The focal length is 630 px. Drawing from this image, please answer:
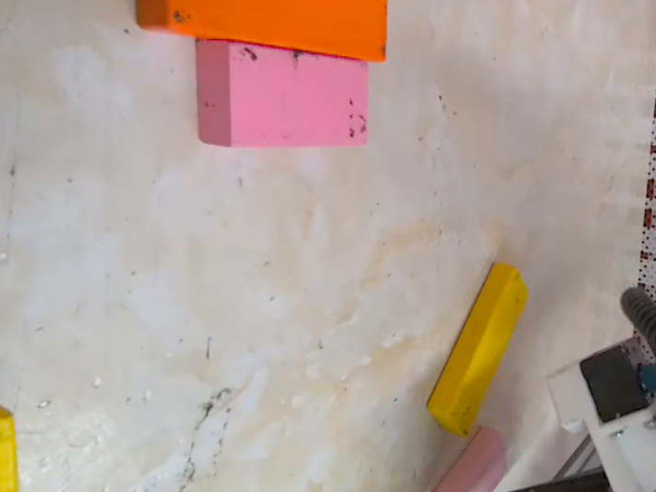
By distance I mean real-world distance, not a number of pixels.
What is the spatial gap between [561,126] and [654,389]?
0.19 meters

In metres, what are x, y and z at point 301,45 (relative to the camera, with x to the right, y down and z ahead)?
(-0.006, -0.062, 0.217)

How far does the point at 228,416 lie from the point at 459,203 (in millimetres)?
157

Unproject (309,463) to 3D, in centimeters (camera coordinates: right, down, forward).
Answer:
(-0.5, 8.5, 27.1)

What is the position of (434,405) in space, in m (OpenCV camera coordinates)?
(0.058, 0.080, 0.328)

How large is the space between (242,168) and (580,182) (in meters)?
0.31

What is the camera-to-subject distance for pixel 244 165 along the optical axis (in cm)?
22.7

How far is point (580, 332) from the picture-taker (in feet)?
1.62

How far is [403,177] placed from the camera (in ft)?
0.95

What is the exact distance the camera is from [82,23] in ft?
0.60

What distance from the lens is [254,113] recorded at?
20.8 cm

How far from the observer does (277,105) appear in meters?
0.21

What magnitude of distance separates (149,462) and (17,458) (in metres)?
0.05

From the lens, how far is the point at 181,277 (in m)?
0.22

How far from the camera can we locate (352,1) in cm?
23.0

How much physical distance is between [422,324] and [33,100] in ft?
0.64

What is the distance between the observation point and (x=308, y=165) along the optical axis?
0.25m
